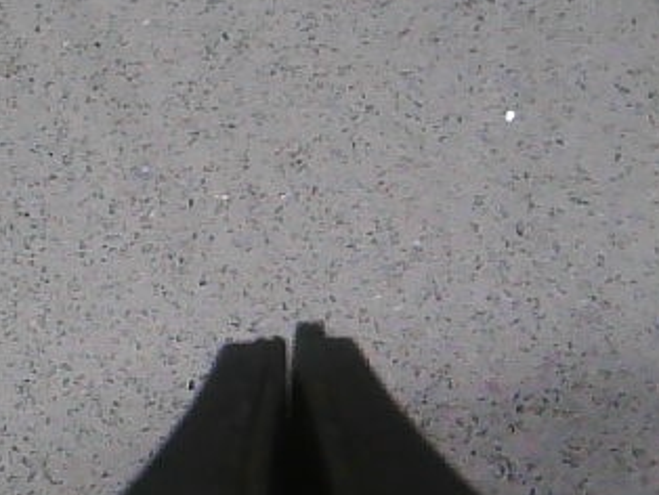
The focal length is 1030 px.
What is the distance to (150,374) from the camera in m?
0.370

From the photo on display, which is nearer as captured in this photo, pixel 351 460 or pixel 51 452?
pixel 351 460

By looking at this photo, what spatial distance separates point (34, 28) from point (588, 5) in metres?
0.234

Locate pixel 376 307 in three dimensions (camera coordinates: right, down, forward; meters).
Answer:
(0.017, 0.021, 0.368)

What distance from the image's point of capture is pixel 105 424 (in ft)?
1.198

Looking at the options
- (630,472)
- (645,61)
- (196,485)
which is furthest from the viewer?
(645,61)

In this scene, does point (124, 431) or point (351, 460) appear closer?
point (351, 460)

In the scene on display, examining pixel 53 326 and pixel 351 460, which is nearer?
pixel 351 460

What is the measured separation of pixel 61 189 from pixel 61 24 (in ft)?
0.271

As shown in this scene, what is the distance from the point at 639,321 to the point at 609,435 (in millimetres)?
40

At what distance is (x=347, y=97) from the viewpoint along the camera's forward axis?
40.5cm

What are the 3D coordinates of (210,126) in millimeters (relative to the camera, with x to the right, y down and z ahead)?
(-48, -48, 408)

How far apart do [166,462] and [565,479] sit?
26.6 centimetres

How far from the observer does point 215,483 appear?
0.287 ft

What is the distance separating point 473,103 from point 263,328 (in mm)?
118

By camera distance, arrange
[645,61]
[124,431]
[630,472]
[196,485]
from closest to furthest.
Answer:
[196,485] < [630,472] < [124,431] < [645,61]

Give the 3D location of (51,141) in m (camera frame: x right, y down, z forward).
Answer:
(-0.114, -0.043, 0.417)

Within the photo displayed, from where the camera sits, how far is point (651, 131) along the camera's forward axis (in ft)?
1.248

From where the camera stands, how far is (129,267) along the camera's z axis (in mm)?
388

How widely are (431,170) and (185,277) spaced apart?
0.329 feet

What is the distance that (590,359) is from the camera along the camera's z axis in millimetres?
351

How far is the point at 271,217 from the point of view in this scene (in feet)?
1.275

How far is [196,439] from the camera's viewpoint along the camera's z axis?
9.6cm
